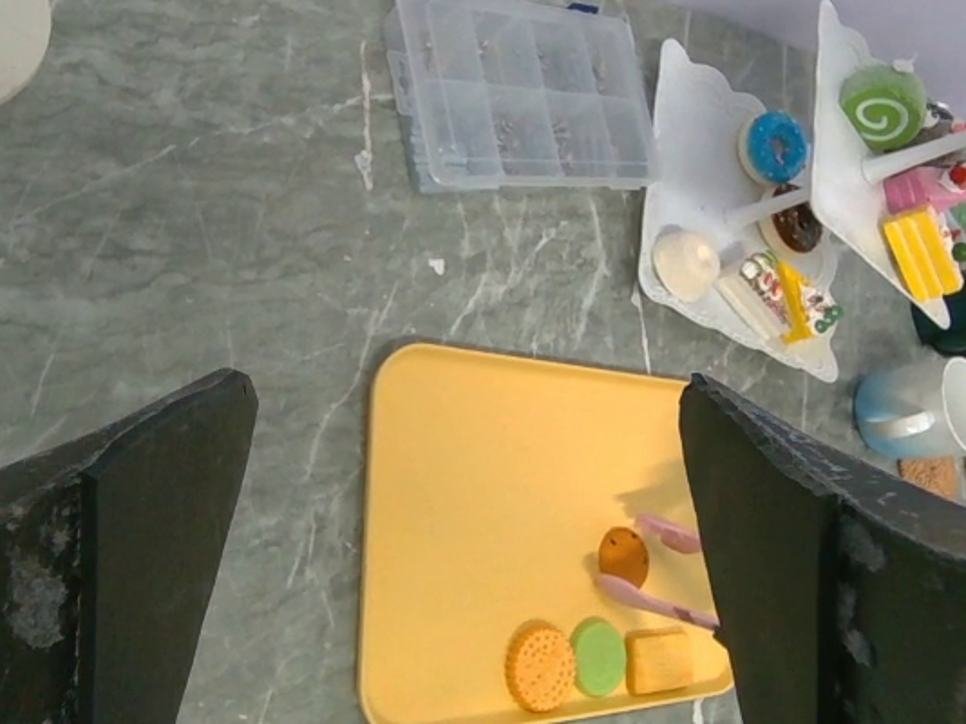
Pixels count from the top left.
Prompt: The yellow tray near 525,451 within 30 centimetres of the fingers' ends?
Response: No

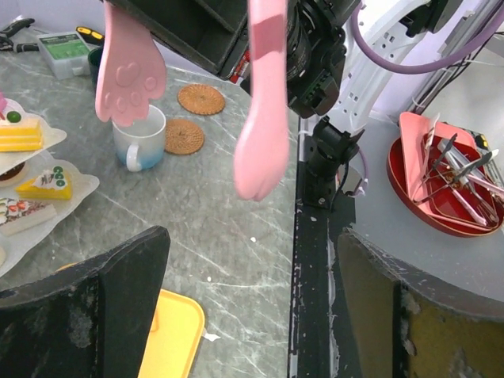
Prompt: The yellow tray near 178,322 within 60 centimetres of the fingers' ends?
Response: Yes

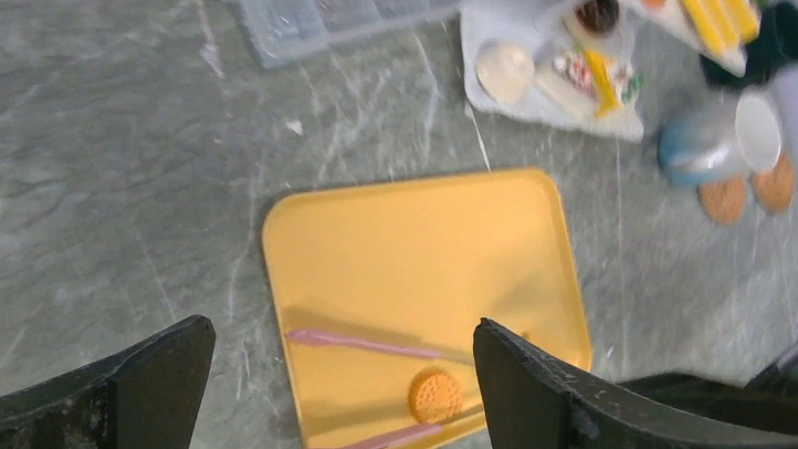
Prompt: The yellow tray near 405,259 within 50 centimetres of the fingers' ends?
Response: Yes

